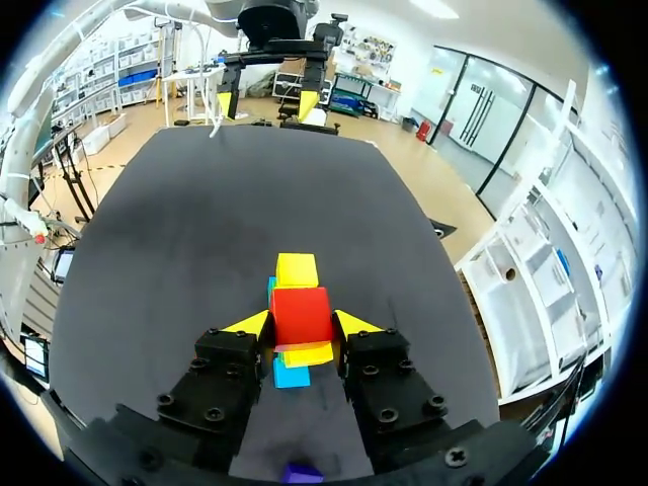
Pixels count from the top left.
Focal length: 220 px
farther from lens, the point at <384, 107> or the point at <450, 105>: the point at <384, 107>
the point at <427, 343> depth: 0.23 metres
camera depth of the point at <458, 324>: 0.26 metres
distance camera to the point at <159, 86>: 2.45 metres
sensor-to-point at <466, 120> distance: 2.67 metres
